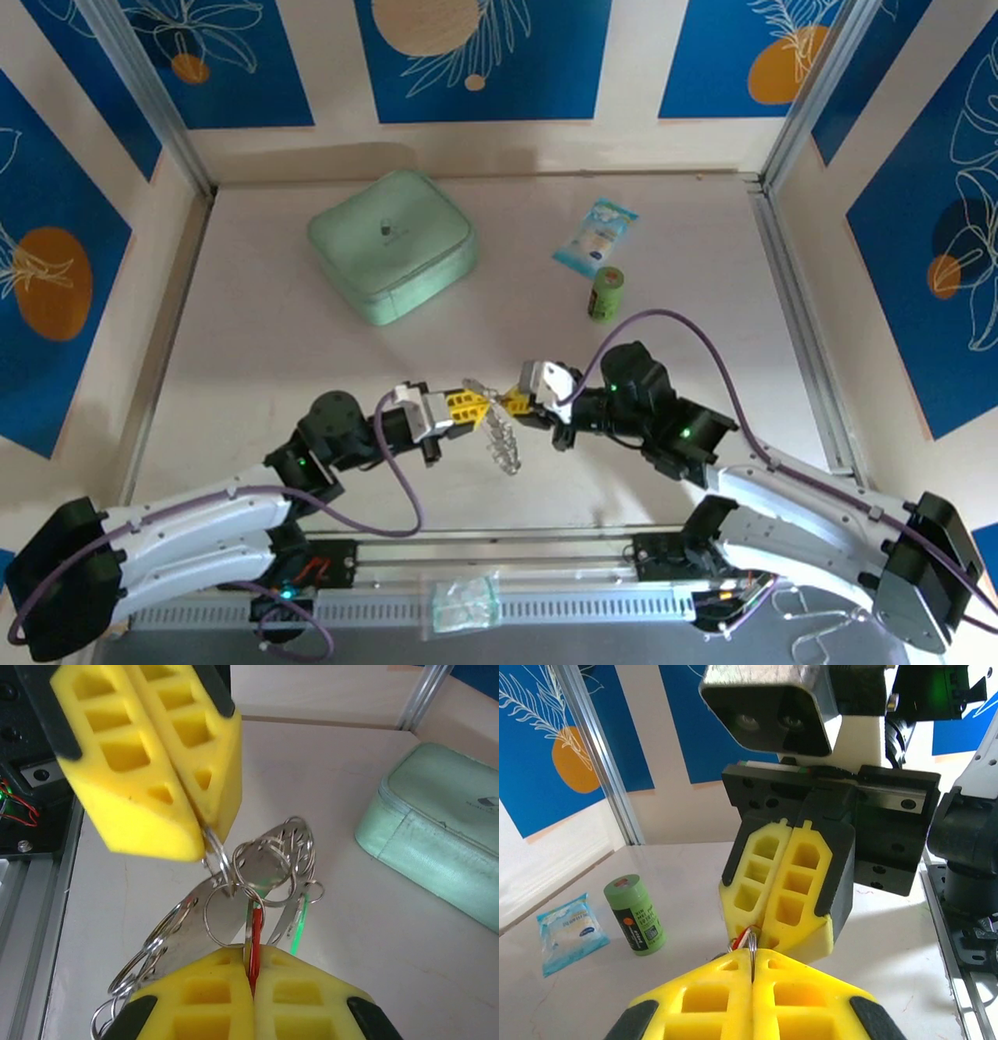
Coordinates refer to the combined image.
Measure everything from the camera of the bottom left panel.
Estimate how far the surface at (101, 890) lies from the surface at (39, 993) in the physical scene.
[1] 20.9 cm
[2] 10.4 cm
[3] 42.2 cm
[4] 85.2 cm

[2] 10.4 cm

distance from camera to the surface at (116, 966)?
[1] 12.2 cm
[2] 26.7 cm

[2] 26.7 cm

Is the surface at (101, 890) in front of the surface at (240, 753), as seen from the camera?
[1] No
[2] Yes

[1] No

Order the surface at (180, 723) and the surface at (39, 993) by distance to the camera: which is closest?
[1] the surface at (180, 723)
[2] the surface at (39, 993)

[1] the surface at (180, 723)

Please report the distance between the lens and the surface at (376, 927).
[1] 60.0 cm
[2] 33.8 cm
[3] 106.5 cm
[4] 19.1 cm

[2] 33.8 cm

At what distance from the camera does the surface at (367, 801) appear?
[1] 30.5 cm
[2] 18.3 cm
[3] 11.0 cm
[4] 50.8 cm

[4] 50.8 cm

